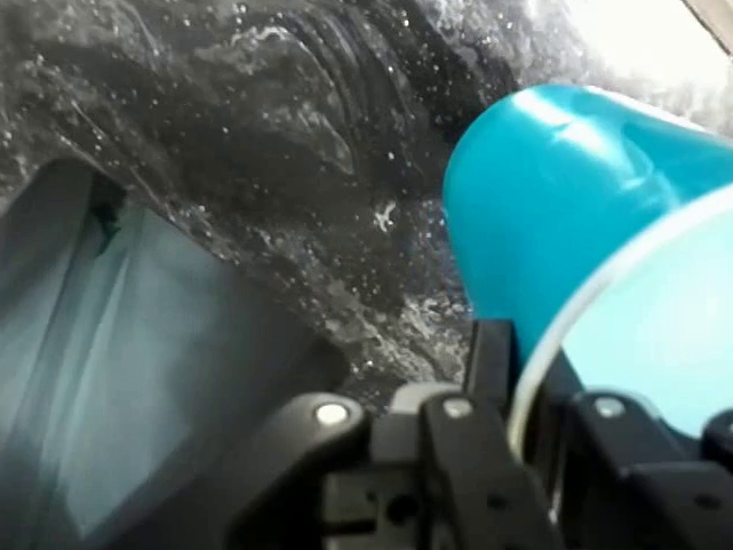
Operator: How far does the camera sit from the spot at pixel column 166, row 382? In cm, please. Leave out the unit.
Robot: 34.2
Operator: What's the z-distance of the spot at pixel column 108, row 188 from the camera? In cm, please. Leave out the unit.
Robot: 30.2
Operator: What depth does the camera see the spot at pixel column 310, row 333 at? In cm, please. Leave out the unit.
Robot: 33.7
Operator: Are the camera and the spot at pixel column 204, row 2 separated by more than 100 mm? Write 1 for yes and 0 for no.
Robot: 1
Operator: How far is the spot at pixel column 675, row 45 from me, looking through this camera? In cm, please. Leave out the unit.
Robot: 29.3
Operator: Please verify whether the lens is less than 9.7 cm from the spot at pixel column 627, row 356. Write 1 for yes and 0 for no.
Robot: 0
